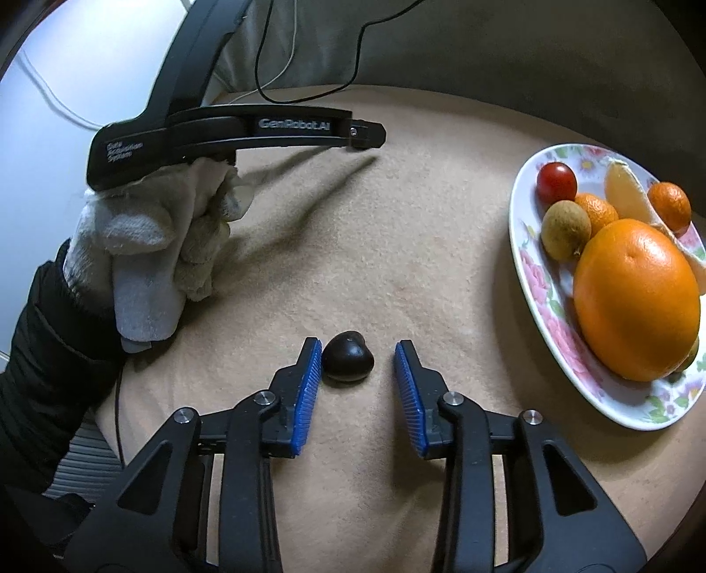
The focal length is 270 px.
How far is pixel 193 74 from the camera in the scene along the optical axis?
7.4 centimetres

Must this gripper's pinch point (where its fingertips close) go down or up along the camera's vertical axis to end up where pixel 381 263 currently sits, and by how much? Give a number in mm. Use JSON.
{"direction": "up", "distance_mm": 45}

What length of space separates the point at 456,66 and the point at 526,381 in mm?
267

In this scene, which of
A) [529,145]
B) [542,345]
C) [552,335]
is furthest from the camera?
[529,145]

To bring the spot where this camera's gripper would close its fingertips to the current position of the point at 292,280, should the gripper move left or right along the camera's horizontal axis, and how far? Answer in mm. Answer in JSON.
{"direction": "left", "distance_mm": 38}

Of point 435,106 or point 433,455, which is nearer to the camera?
point 433,455

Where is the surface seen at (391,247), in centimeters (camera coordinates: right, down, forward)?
(2.1, -1.8, 15.4)

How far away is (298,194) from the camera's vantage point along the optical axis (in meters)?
0.19

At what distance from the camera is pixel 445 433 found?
2.60 inches

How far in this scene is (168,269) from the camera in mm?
120

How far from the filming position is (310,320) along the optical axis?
0.14 m

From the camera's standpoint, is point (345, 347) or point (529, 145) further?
point (529, 145)

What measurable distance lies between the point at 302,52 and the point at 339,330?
0.34 meters

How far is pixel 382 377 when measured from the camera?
12.1 cm

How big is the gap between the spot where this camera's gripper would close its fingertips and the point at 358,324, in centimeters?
1.6

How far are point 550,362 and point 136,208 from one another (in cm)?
20.6

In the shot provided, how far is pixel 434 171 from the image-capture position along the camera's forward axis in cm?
17.4

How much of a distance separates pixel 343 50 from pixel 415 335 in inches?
12.09

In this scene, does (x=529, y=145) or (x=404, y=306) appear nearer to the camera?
(x=404, y=306)

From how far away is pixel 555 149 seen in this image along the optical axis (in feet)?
0.41

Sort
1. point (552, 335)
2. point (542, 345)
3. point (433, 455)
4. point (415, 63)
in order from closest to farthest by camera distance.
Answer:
point (433, 455) → point (552, 335) → point (542, 345) → point (415, 63)

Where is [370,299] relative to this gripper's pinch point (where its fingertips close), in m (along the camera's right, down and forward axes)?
(0.007, -0.026, 0.013)

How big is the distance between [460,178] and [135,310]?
220 millimetres

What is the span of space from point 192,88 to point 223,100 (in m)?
0.39

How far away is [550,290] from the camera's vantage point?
0.10m

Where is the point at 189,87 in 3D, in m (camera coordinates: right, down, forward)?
(-0.068, -0.079, 0.076)

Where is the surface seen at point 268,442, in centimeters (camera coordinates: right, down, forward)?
(-2.4, 4.5, 6.3)
